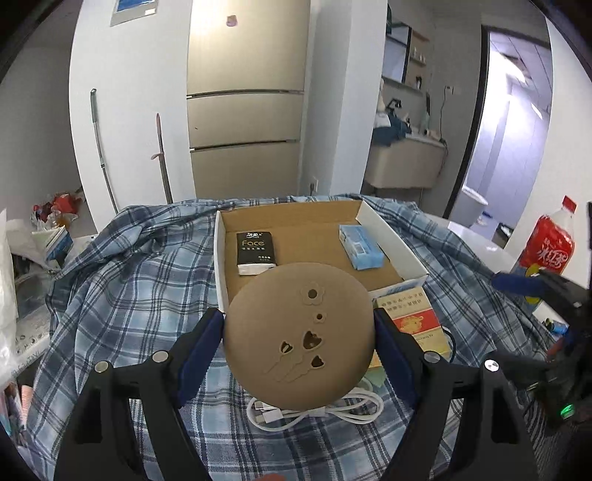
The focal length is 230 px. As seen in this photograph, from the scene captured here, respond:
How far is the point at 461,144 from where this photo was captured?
1415 millimetres

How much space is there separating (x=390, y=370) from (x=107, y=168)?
5.917ft

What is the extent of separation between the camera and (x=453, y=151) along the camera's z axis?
1513 millimetres

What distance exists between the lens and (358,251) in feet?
0.973

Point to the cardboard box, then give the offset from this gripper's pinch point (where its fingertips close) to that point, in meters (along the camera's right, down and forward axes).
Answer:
(392, 237), offset (0.143, -0.053, 0.185)

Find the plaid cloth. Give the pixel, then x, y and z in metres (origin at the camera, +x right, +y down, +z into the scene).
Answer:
(129, 296), at (-0.213, 0.061, 0.230)

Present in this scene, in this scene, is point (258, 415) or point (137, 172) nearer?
point (258, 415)

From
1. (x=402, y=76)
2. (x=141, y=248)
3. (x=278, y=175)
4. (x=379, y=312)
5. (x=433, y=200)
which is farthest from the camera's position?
(x=433, y=200)

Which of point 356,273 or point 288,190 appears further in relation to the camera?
point 288,190

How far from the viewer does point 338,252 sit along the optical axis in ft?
1.087

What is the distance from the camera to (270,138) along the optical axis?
0.979m

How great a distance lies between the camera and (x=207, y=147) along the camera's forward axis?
2.957 feet

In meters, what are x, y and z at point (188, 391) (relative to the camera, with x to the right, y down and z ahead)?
(-0.040, 0.052, 0.065)

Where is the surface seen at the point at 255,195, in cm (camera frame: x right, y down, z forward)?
(-20.9, -28.0, 114.2)

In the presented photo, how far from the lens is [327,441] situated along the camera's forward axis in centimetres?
13.6

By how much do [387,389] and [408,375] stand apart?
14.8 cm

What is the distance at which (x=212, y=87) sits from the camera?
734mm

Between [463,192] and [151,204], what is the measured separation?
2.860m

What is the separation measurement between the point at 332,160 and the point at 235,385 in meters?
1.320
